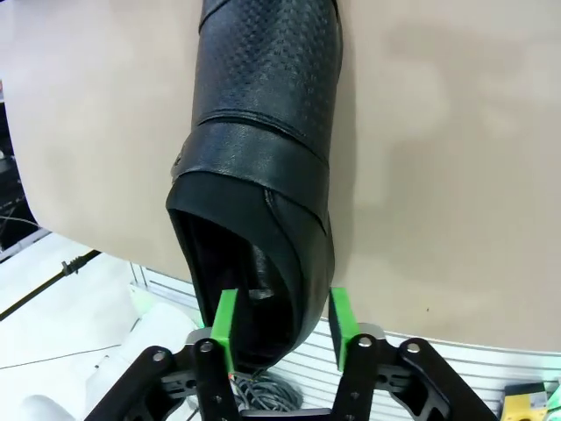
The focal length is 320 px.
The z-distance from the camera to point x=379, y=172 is 18.5cm.
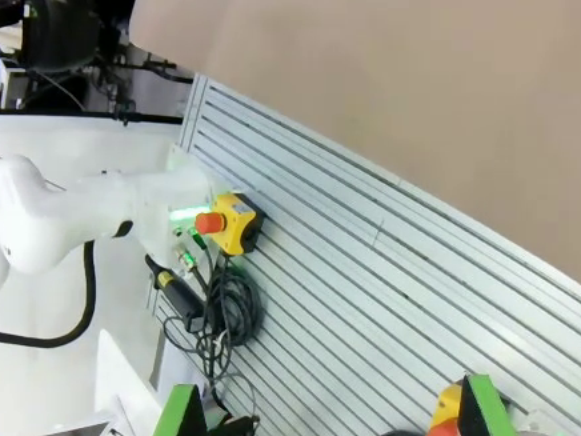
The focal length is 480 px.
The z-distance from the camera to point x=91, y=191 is 76.0cm.
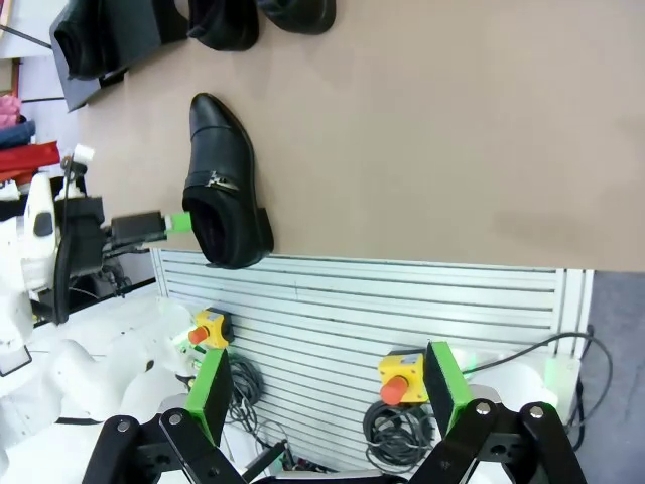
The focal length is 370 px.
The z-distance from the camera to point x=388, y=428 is 65.4cm.
